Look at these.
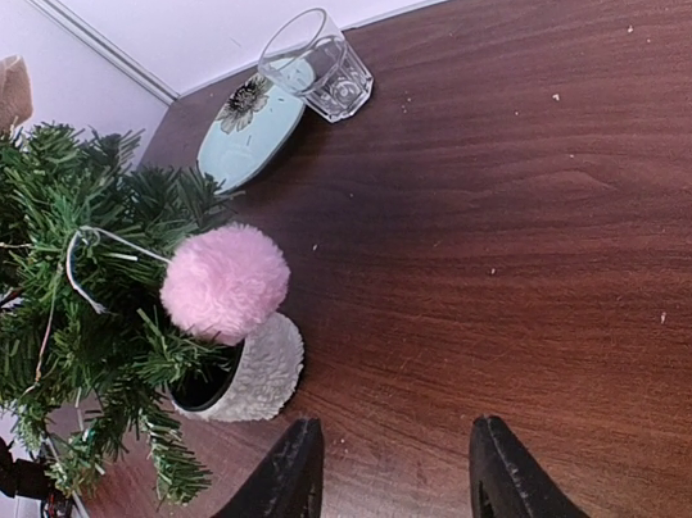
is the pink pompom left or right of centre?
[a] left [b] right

a

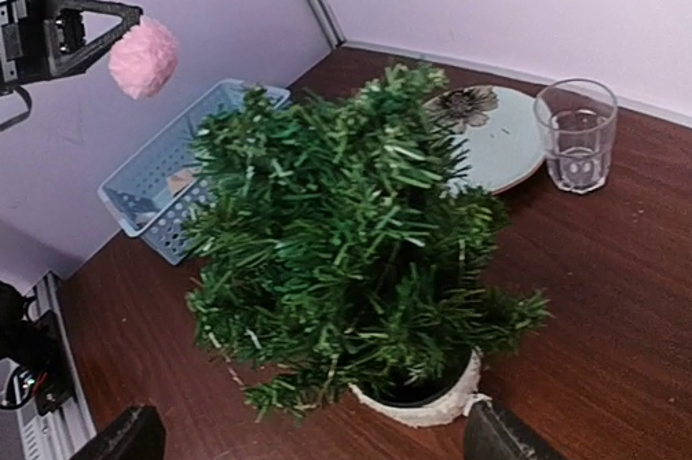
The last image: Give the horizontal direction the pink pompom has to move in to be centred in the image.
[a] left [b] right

b

